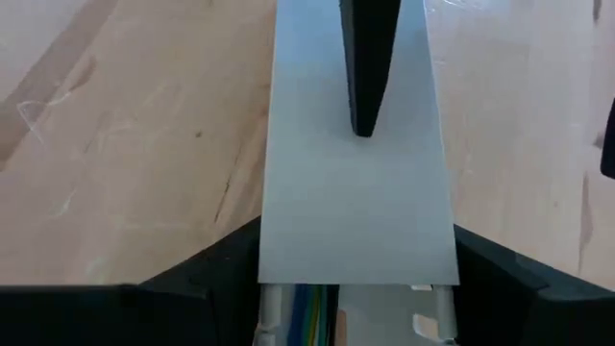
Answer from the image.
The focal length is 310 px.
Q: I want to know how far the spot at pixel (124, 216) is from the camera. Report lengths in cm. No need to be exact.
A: I'd say 13 cm.
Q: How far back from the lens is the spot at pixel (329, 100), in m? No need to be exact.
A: About 0.09 m from the camera.
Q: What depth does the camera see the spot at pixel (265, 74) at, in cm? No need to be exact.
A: 16 cm or so.
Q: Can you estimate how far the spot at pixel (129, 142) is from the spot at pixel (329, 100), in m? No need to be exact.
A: roughly 0.10 m
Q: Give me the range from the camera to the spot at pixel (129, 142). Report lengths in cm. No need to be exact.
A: Somewhere near 14 cm.
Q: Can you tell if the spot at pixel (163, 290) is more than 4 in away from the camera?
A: No.
